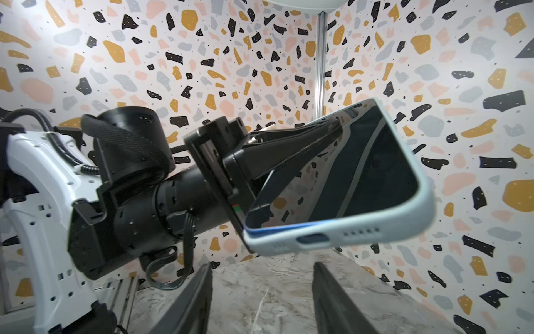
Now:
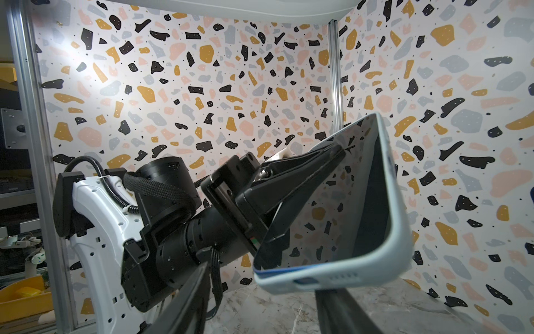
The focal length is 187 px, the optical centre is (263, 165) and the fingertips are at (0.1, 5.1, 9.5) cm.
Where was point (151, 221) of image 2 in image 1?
[112, 177]
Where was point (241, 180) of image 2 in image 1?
[230, 142]
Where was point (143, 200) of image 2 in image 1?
[103, 151]
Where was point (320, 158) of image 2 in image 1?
[318, 130]
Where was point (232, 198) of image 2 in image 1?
[218, 159]
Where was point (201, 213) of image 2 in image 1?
[176, 175]
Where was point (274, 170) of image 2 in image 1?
[265, 139]
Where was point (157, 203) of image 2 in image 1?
[122, 157]
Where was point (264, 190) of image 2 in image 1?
[256, 154]
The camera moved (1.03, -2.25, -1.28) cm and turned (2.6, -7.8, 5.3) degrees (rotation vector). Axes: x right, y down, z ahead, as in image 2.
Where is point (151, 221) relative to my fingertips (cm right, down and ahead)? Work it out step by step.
Match in image 1: (112, 177)
Lens distortion: small, but non-square pixels can throw off triangulation
Estimated depth ~ 19.7 cm
Right of the camera ~ -11.7 cm
Down from the camera ~ 5.5 cm
Offset = (right, down, depth) - fingertips = (-11.7, 5.5, 19.7) - (0.1, 5.1, 9.5) = (-11.8, 0.4, 10.2) cm
Is that point where the fingertips would close? no
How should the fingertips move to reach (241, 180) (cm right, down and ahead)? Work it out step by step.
Match in image 1: (230, 142)
Lens distortion: small, but non-square pixels can throw off triangulation
Estimated depth ~ 16.2 cm
Right of the camera = (x - centre x) * depth / focal length = (241 - 263) * 16.2 / 187 = -1.9 cm
Down from the camera = (y - centre y) * depth / focal length = (180 - 165) * 16.2 / 187 = 1.3 cm
Offset = (right, down, depth) - fingertips = (-1.9, 1.3, 16.2) - (0.1, 5.1, 9.5) = (-2.0, -3.8, 6.7) cm
Is that point where the fingertips would close? no
